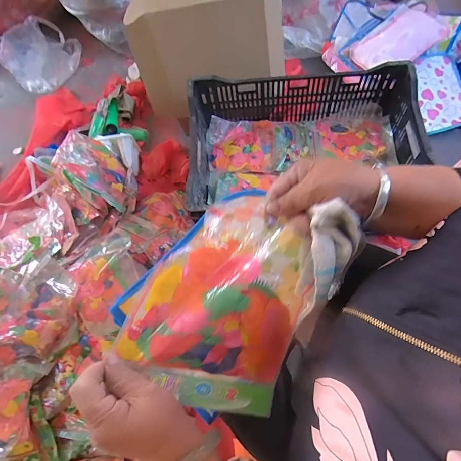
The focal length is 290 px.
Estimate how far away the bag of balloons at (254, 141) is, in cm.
88.1
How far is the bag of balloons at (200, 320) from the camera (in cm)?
30.3
